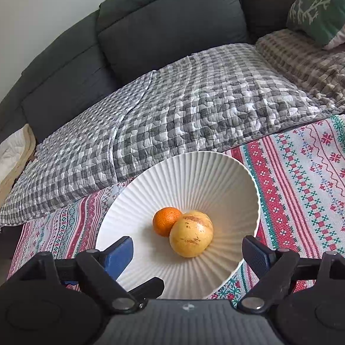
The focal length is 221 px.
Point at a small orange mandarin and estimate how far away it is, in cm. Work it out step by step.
Position in the image: (166, 221)
Opposite edges: (156, 233), (172, 207)
Span in pixels = sqrt((172 - 156)^2 + (233 - 207)^2) = 31 px
Real span: about 3.7 cm
Distance from the camera = focal length * real span / span in pixels = 221 * 3.7 / 31 = 26.4 cm
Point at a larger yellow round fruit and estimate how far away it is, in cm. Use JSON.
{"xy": [191, 234], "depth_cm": 21.0}
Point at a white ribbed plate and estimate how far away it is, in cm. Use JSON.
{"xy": [204, 171], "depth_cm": 28.0}
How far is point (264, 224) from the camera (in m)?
0.225
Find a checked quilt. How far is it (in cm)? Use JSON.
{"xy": [189, 106], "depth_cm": 36.2}
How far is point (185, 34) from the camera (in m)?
0.612
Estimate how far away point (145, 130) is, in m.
0.383
